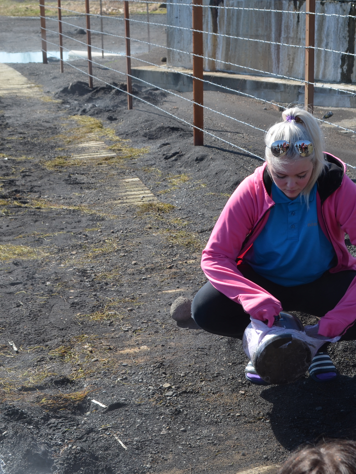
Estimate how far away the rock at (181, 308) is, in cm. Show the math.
Edge pixels: (181, 296), (180, 321)
Real span ~ 14.7 cm
Span in the image = sqrt((181 - 180)**2 + (321 - 296)**2) = 25 px
Focal length ~ 560 px
Distance = focal length * real span / span in the image = 560 * 14.7 / 25 = 329.3 cm
